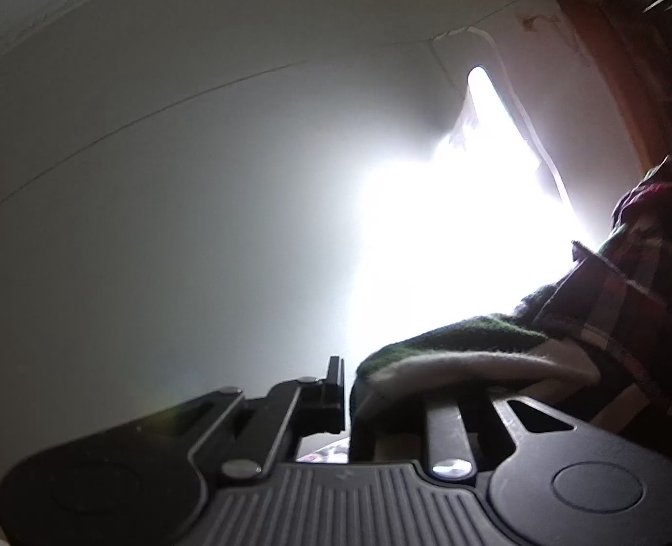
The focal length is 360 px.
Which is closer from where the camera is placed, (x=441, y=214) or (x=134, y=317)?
(x=134, y=317)

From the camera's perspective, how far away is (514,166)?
0.680 meters

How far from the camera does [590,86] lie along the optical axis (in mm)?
1029

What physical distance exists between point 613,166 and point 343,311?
1.193m

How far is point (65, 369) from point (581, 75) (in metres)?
2.044

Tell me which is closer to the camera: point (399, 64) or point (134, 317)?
point (134, 317)

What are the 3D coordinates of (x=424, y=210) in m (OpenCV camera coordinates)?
(0.241, -0.170, 0.950)

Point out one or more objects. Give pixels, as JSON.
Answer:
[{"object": "dark wooden wardrobe", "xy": [652, 76]}]

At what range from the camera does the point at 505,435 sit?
0.068 m

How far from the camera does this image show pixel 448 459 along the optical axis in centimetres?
6.1

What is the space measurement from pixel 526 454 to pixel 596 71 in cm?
167.6

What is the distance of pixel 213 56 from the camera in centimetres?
85.0

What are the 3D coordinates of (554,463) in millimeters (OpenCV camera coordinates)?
(42, 37, 53)

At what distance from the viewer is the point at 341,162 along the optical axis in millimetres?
911

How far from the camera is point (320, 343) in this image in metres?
0.893

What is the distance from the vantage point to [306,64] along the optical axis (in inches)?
35.27

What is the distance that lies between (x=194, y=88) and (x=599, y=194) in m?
1.395
